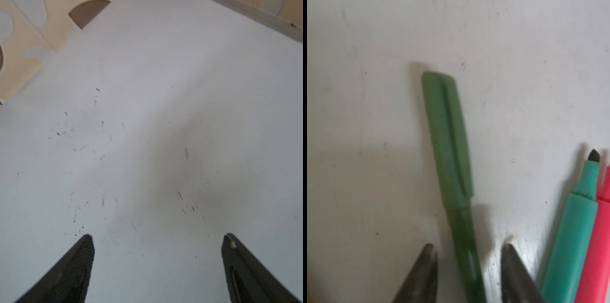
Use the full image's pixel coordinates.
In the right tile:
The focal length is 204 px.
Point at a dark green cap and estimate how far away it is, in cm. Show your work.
Position in the image: (448, 137)
Edge pixels: (436, 73), (461, 207)
Span in the image = √((461 - 436)² + (207 - 73)²) = 136 px
Real span ≈ 6.1 cm
Distance = focal length × real span / span in the image = 204 × 6.1 / 136 = 9.1 cm
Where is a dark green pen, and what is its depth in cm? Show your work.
Position in the image: (465, 252)
Edge pixels: (442, 200), (473, 194)
Span in the image = √((473 - 442)² + (200 - 194)²) = 32 px
Real span ≈ 1.6 cm
Distance = focal length × real span / span in the image = 204 × 1.6 / 32 = 10.2 cm
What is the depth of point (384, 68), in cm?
9.5
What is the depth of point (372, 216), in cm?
9.1
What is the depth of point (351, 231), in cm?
8.9
